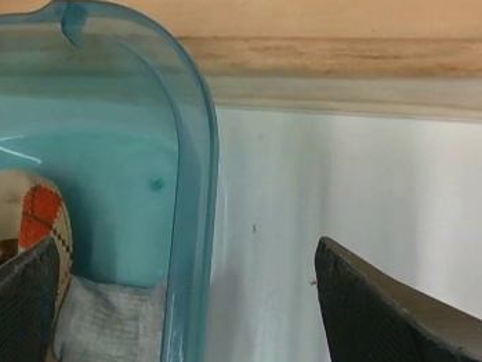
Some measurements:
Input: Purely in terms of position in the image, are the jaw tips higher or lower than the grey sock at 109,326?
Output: Higher
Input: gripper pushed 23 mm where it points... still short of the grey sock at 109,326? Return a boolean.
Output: true
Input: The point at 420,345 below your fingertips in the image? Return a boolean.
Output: True
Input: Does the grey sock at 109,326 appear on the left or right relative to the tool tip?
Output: Left!
